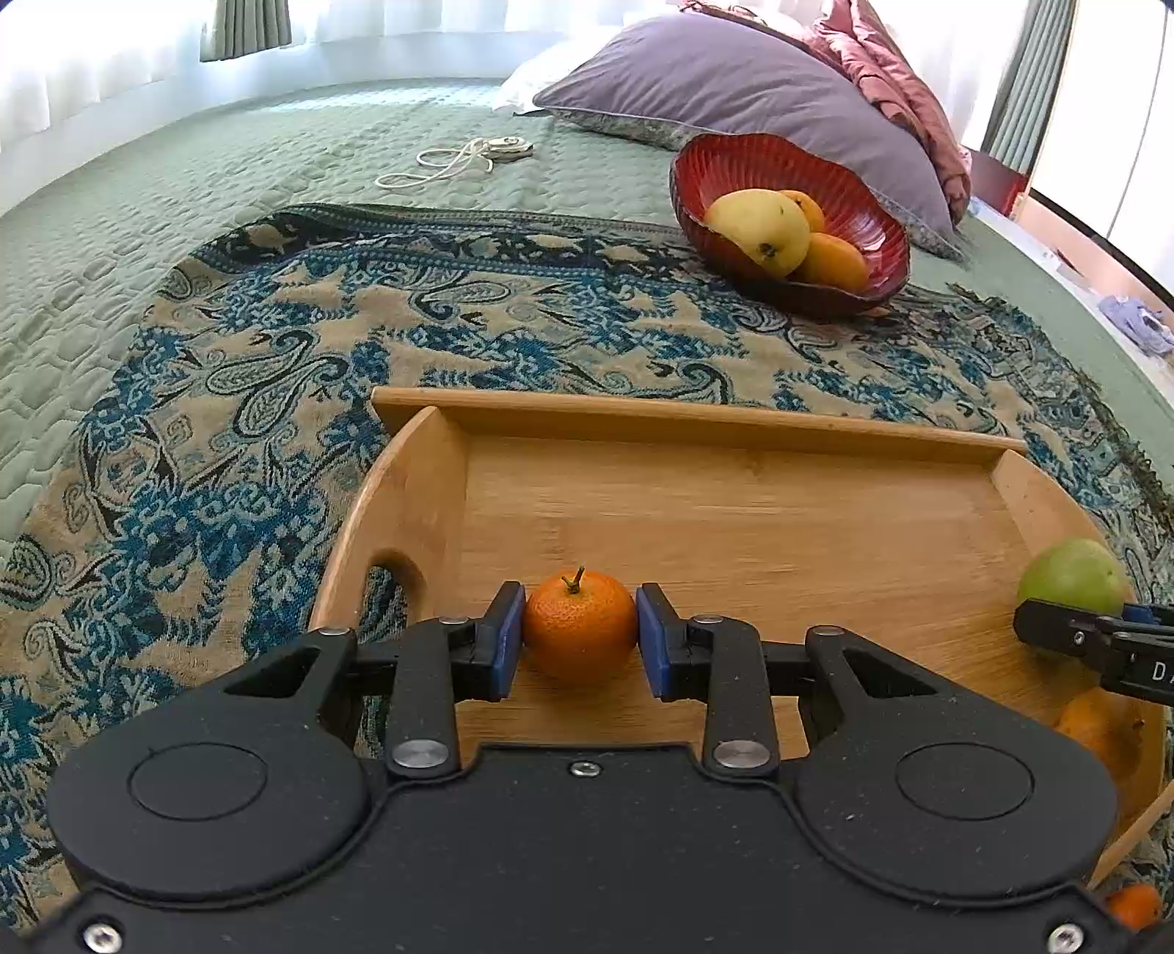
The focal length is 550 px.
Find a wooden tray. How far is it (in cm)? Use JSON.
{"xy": [902, 534], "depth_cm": 22.4}
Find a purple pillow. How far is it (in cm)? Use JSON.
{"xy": [674, 78], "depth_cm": 66.9}
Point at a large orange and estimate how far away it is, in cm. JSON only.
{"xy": [577, 624], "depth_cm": 13.1}
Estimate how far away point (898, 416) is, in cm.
30.5
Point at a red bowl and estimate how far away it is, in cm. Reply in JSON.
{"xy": [715, 164], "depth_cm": 42.0}
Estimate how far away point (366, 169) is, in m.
0.529
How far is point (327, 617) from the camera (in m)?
0.131
